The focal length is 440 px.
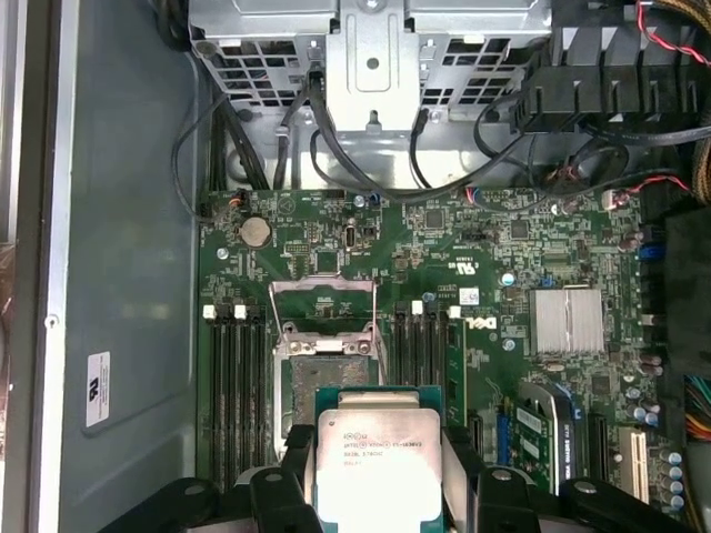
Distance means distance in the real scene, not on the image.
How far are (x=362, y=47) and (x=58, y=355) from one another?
19.7cm

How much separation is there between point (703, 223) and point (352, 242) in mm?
205

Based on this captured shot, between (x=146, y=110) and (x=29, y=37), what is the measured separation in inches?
2.83

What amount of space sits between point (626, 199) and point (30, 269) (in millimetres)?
339

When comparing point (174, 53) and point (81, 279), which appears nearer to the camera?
point (81, 279)

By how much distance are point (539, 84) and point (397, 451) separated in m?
0.199

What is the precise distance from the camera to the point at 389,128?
0.743 feet

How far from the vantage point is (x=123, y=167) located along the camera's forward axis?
20.8 cm

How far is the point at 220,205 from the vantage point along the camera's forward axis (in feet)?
1.005

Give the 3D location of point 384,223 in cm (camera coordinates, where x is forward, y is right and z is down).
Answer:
(30.4, 2.2, -3.3)

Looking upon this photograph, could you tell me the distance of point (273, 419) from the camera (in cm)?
29.5

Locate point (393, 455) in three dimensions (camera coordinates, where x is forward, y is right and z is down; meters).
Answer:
(0.149, 0.014, 0.063)

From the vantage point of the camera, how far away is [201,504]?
3.85 inches

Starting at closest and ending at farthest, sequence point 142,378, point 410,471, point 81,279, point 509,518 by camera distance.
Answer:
point 509,518, point 410,471, point 81,279, point 142,378

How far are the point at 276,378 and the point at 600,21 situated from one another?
0.915ft

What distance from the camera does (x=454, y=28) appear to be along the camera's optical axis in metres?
0.231

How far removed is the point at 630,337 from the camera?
0.295 metres

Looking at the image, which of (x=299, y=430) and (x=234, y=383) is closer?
(x=299, y=430)

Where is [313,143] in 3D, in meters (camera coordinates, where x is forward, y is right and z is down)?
(0.261, -0.023, -0.076)

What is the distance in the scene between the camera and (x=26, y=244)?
0.155 metres

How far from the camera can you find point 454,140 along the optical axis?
1.055ft

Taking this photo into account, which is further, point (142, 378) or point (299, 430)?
point (142, 378)

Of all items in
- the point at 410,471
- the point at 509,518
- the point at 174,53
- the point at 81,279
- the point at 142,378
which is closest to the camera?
the point at 509,518
